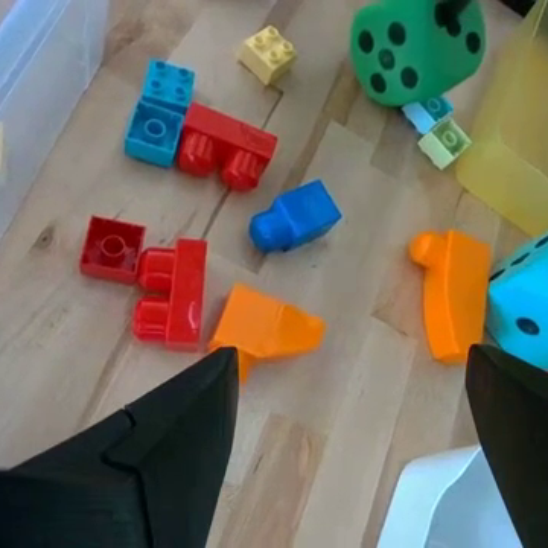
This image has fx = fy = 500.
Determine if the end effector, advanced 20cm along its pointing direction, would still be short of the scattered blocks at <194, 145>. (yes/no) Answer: Yes.
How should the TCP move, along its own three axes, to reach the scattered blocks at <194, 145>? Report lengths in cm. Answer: Left by 8.9cm, up by 2.7cm, forward by 24.1cm.
